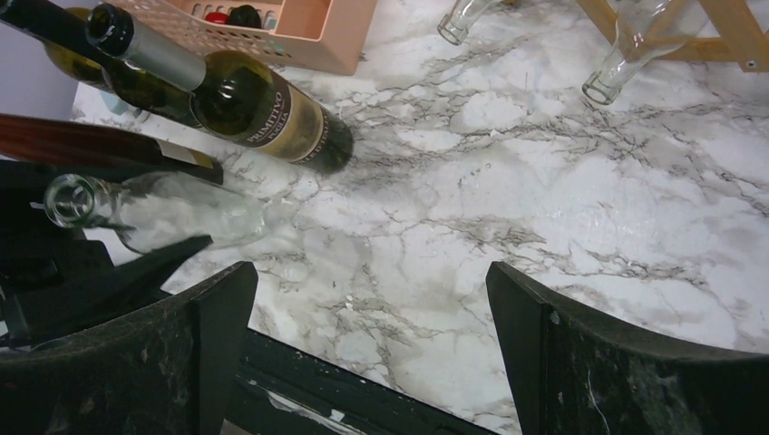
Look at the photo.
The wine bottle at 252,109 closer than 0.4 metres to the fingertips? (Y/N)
Y
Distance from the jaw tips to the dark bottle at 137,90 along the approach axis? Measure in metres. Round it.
0.24 metres
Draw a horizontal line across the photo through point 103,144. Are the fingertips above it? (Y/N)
N
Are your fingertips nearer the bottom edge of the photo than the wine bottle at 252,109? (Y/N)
Y
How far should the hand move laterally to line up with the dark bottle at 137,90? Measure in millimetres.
Left 220 millimetres
